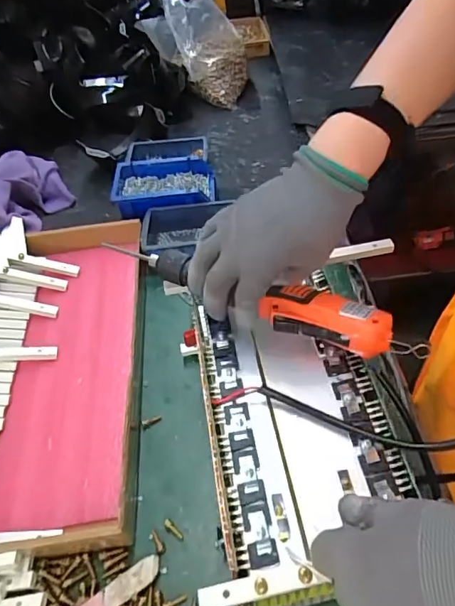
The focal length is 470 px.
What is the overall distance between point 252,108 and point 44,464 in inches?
31.38

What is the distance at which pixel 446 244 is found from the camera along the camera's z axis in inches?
46.89

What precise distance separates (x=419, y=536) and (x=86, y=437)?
38.0 centimetres

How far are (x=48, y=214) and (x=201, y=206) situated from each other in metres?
0.29

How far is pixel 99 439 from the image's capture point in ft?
1.79

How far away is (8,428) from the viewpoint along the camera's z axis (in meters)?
0.56

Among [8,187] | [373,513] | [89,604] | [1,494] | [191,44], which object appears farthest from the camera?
[191,44]

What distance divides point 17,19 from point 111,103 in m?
0.73

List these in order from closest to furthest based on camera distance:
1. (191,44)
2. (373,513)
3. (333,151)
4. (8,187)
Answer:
(373,513), (333,151), (8,187), (191,44)

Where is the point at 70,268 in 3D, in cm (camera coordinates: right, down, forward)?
(-22.8, -5.3, 69.0)

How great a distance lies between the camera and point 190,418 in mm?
550

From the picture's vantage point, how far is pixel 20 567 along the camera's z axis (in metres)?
0.46

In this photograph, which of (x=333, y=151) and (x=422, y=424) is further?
(x=422, y=424)

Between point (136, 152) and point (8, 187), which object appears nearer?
point (8, 187)

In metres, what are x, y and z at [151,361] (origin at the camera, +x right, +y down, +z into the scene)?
(-0.095, 0.071, 0.606)

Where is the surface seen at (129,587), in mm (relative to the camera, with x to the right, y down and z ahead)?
(-87, 250, 451)

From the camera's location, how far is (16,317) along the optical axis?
2.086 ft

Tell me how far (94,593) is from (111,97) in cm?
78.9

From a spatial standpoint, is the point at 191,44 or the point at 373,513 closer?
the point at 373,513

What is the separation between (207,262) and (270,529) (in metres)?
0.20

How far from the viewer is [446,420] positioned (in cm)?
51.9

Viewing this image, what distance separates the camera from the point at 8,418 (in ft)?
1.84

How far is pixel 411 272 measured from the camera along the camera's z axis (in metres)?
1.20
